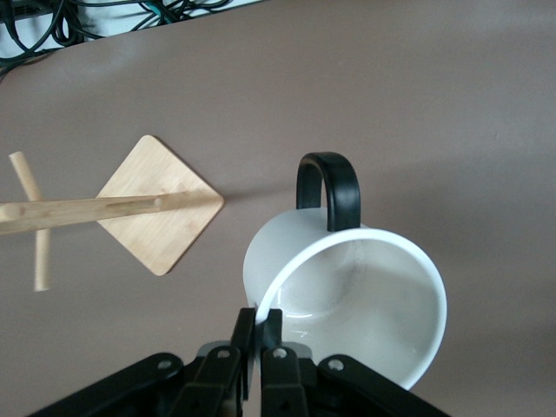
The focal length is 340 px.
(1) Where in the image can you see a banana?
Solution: Not in view.
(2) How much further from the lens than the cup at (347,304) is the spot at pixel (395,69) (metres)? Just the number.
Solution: 0.245
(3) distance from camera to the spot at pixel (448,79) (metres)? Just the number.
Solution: 0.462
